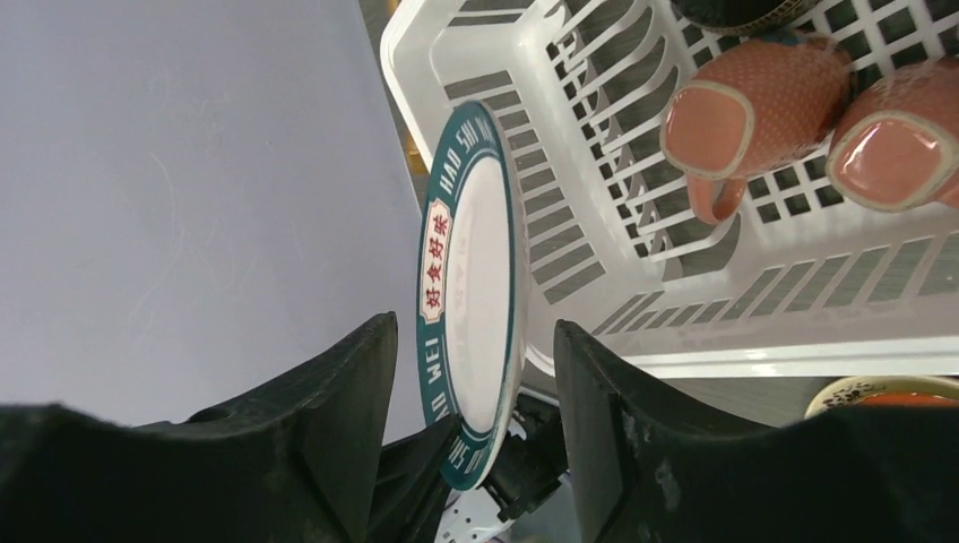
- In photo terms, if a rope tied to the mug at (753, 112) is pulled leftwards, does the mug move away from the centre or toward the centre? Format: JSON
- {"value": "toward the centre"}
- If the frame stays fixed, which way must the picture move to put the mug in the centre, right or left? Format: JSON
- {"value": "left"}
